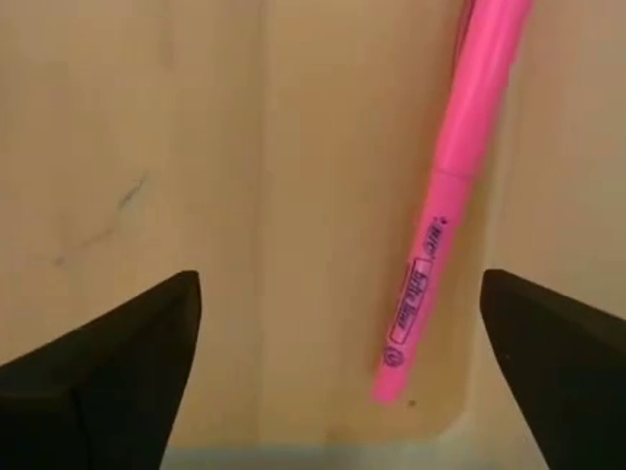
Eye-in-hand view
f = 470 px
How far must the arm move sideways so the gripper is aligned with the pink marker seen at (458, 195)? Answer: Relative to the jaws, the side-to-side position of the pink marker seen at (458, 195) is 2.6 centimetres to the right.
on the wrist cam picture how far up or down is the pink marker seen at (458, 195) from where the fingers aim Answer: In the wrist view, the vertical jog that puts the tool tip in line with the pink marker seen at (458, 195) is 2.2 centimetres up.
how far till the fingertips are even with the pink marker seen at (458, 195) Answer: The fingertips would come level with the pink marker seen at (458, 195) after a forward move of 0.9 centimetres.
